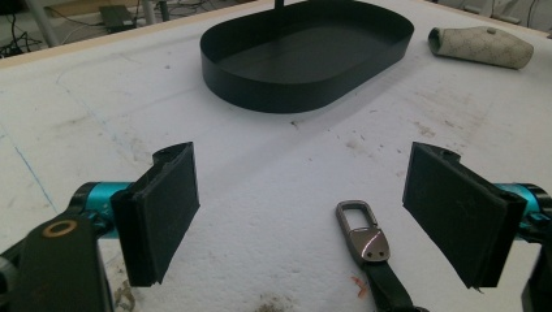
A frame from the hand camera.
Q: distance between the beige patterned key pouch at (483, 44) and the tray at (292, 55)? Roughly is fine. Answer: The distance is about 244 millimetres.
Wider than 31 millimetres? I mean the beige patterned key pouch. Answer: Yes.
